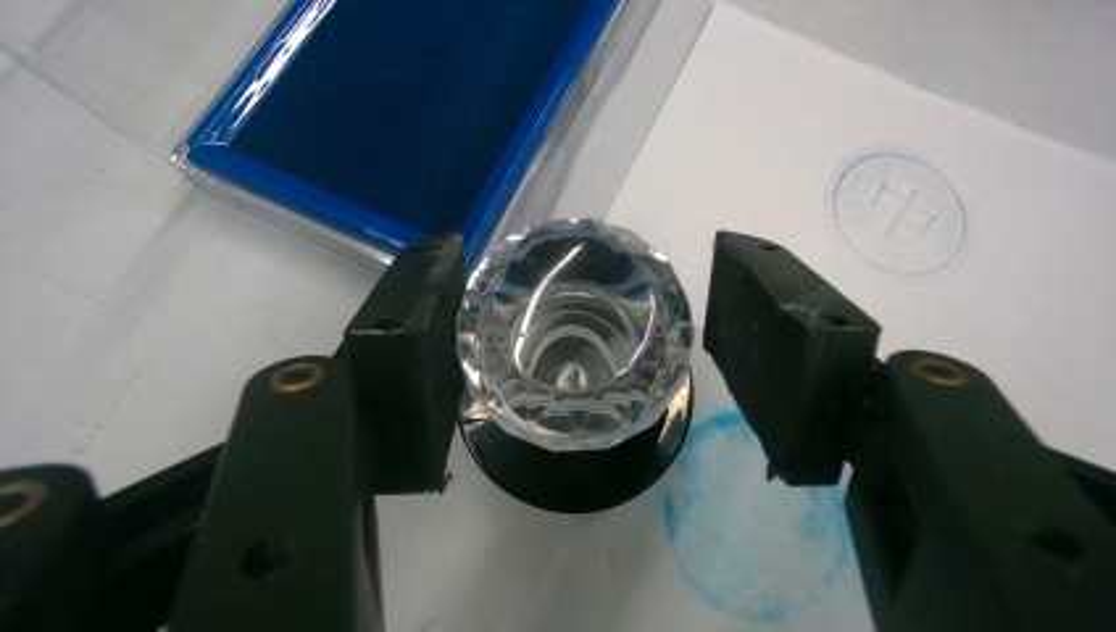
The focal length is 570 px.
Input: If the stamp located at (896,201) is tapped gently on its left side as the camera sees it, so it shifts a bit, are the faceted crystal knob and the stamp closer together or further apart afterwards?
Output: further apart
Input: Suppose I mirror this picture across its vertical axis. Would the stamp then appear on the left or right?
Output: left
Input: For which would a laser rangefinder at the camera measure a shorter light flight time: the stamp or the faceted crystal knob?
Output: the faceted crystal knob
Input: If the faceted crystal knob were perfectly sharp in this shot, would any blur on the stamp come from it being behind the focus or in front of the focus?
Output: behind the focus
